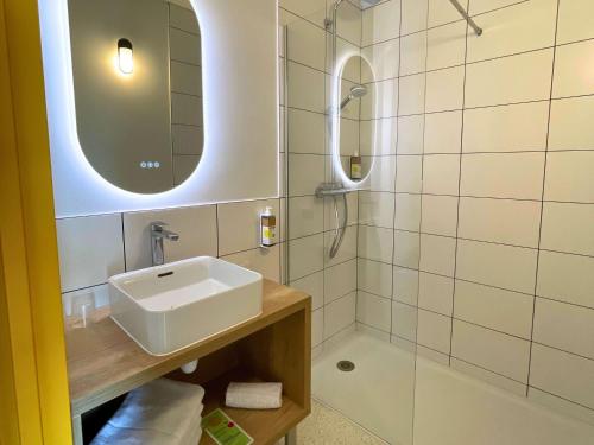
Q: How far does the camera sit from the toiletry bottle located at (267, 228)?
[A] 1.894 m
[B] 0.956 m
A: [A]
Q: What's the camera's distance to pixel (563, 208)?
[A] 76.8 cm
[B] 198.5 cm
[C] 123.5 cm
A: [B]
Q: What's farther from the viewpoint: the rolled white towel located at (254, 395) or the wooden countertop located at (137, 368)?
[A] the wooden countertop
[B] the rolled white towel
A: [B]
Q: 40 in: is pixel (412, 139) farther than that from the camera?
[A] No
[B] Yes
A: [B]
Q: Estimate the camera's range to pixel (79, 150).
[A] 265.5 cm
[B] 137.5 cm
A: [B]
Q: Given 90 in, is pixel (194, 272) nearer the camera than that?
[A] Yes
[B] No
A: [A]
